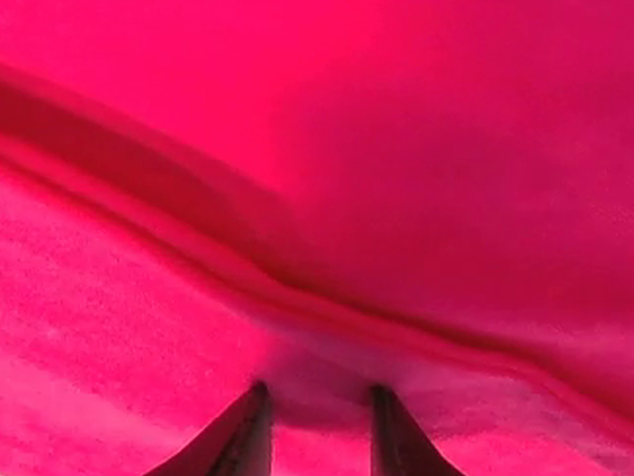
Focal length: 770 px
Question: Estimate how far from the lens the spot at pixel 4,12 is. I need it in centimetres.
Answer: 8.8 cm

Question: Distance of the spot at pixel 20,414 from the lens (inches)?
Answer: 6.3 in

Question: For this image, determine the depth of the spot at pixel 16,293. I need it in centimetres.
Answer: 12.7 cm

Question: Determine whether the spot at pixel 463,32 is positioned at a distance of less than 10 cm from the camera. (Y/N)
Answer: Y

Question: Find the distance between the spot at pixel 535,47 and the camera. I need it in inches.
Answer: 3.3 in

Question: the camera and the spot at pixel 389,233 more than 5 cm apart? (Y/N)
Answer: Y

